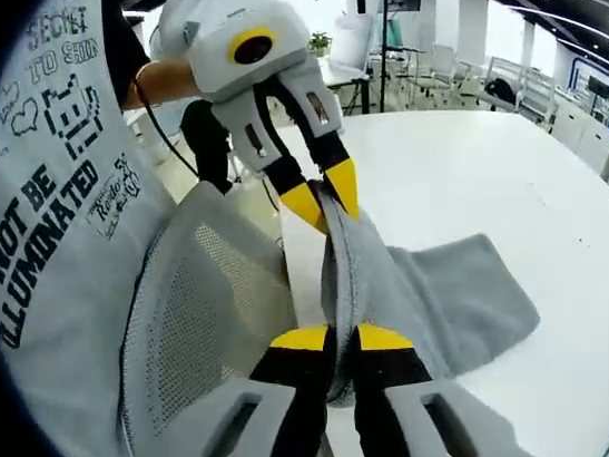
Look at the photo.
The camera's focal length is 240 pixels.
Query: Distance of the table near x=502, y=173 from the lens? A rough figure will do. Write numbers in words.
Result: Four hundred eight millimetres
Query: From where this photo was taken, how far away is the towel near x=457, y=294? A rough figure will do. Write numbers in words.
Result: Two hundred fifty-five millimetres
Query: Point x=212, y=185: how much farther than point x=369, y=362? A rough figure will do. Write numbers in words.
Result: Two hundred five millimetres
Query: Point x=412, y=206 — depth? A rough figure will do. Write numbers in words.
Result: Three hundred eighty-three millimetres
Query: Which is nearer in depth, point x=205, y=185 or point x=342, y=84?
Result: Point x=205, y=185
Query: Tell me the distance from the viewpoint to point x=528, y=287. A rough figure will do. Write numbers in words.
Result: Two hundred twenty-seven millimetres
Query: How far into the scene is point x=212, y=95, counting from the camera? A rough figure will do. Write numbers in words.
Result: One hundred thirty-one millimetres
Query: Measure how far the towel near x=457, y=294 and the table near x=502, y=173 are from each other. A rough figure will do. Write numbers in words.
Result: Three hundred eighty-six millimetres
